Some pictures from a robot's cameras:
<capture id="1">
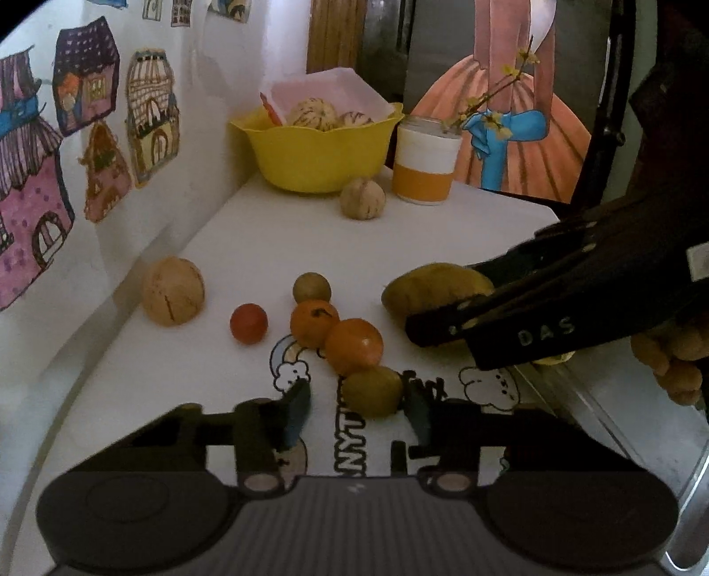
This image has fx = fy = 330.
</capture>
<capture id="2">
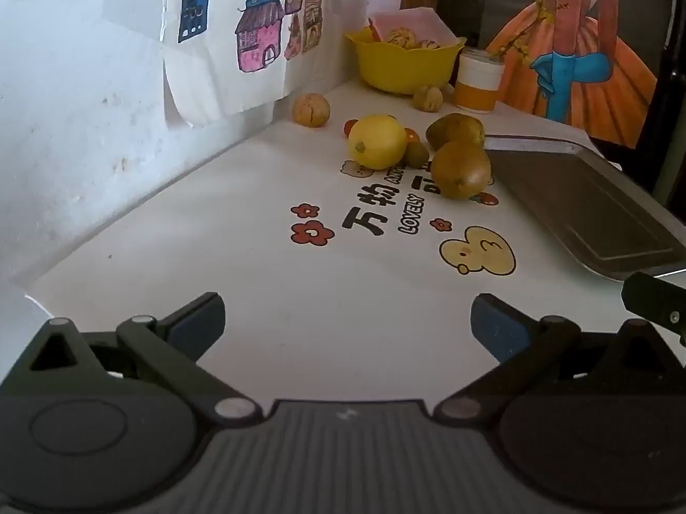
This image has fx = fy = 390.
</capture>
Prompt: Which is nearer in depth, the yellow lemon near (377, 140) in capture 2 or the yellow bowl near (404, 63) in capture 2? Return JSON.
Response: {"answer": "yellow lemon"}

